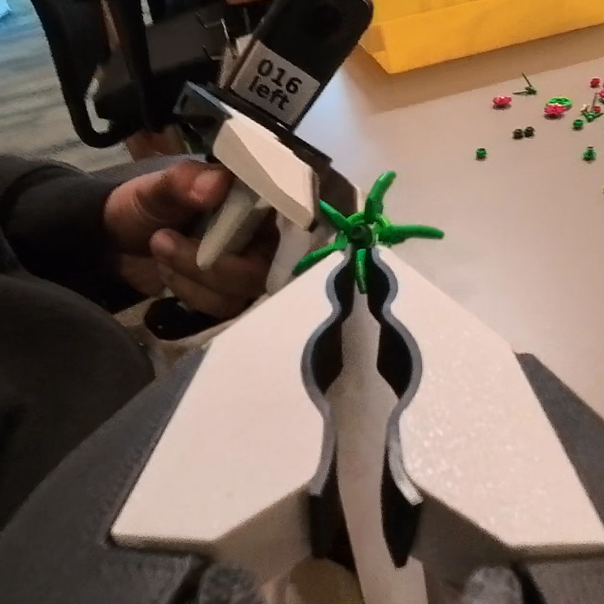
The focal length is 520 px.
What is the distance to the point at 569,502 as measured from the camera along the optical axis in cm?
6.5

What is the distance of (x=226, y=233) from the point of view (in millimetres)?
202

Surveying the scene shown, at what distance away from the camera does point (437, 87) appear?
46.3 centimetres

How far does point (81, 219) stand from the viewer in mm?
311

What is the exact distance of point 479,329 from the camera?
97mm

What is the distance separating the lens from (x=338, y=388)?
23.2 cm

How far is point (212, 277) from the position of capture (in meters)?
0.260

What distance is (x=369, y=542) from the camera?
178 millimetres

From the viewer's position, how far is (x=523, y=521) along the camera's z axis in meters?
0.063
